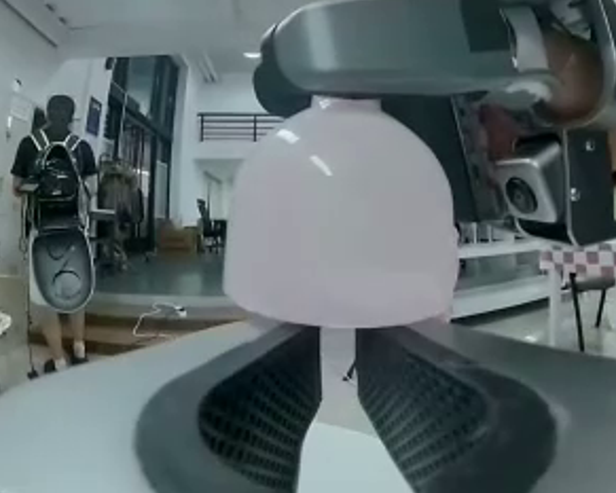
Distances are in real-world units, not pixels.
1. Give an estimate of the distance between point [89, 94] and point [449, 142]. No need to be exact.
424 cm
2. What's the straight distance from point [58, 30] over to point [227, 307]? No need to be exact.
306 cm
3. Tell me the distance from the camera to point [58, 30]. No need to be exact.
219 cm
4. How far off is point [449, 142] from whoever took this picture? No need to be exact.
14 cm
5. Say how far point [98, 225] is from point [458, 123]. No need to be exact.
424 cm
